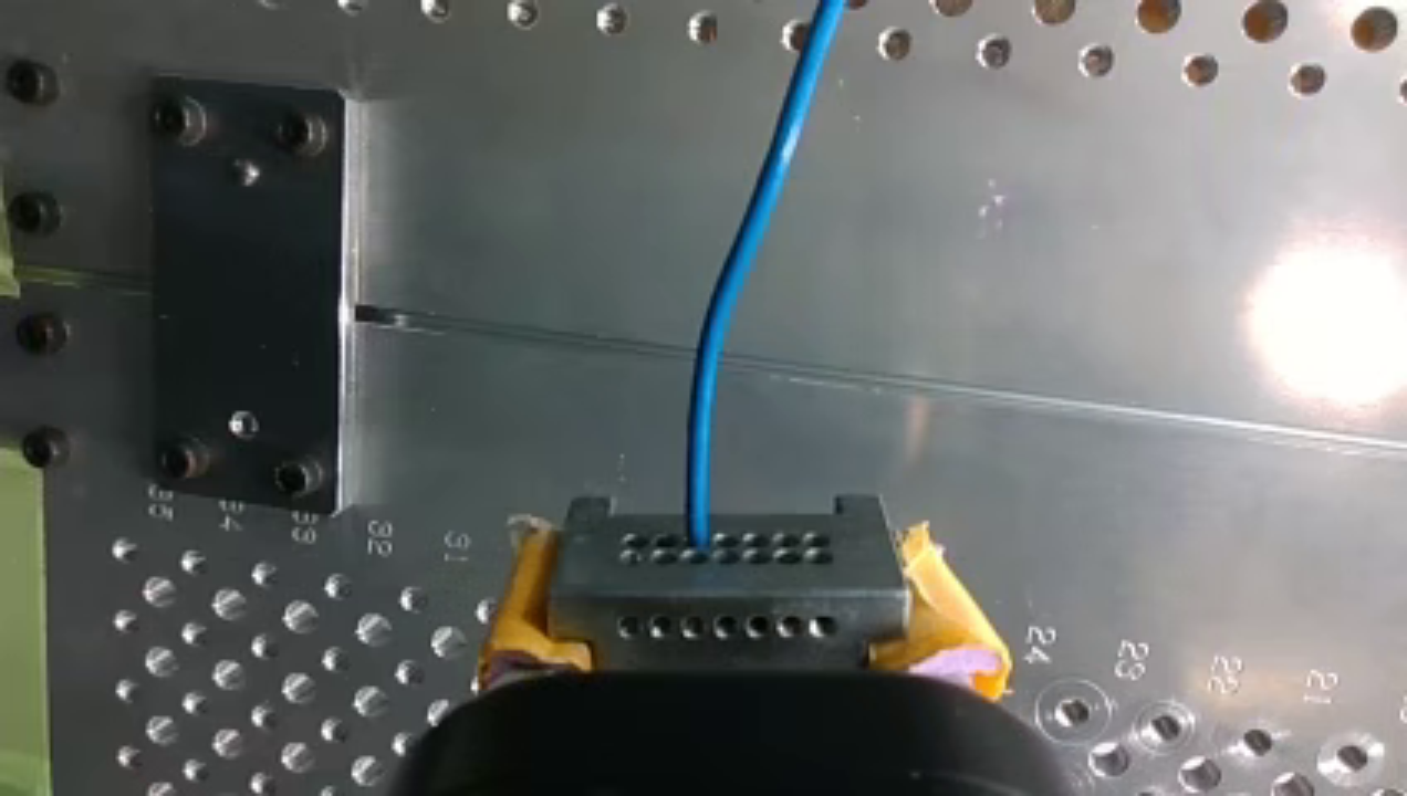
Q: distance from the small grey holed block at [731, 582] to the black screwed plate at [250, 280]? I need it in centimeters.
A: 16.9
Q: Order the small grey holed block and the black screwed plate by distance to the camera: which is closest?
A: small grey holed block
